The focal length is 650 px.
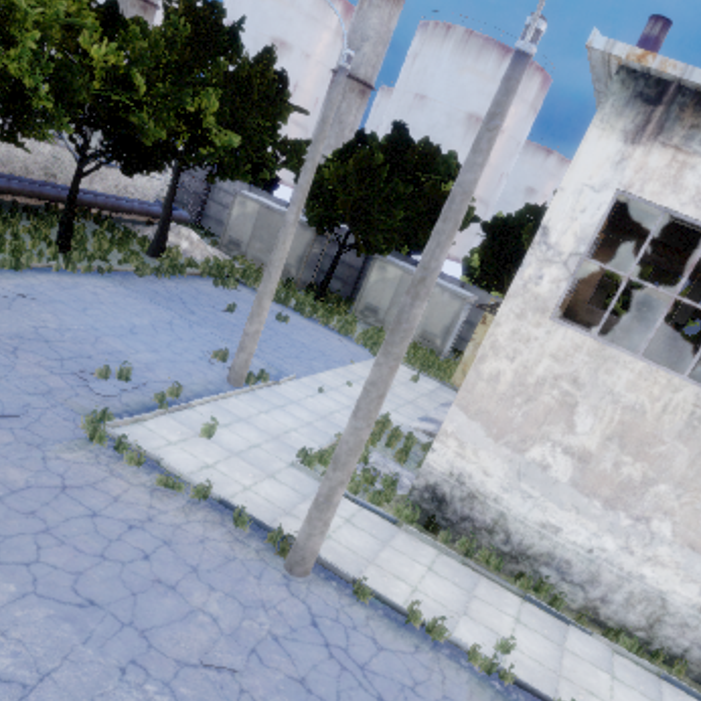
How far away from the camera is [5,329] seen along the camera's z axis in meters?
16.1

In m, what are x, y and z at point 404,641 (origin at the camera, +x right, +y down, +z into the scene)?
(0.90, 4.92, 10.31)

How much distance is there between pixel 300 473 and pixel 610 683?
7.75m

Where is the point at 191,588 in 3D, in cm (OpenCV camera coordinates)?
(-247, 371, 953)

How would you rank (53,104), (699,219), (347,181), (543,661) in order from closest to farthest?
(543,661)
(699,219)
(53,104)
(347,181)

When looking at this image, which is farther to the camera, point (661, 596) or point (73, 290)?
point (73, 290)

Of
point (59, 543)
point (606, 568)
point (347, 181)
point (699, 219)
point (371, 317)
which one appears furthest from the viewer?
point (371, 317)

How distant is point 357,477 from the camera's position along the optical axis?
1596 centimetres

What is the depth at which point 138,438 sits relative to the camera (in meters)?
13.5

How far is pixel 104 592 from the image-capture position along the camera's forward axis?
8728 millimetres

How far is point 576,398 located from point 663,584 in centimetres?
426

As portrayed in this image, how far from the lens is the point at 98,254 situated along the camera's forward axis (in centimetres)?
2587

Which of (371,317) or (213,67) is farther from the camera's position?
(371,317)

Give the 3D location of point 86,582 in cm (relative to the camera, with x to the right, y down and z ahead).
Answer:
(-379, 334, 879)

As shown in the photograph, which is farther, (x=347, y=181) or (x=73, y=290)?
(x=347, y=181)

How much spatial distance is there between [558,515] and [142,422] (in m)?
9.30

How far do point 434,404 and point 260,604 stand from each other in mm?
16412

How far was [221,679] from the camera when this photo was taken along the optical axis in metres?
8.01

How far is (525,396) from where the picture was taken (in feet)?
45.0

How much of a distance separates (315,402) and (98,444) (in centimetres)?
844

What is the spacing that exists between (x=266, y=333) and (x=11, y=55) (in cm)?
1151

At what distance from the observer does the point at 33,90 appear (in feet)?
66.0

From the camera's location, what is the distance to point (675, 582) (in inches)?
505
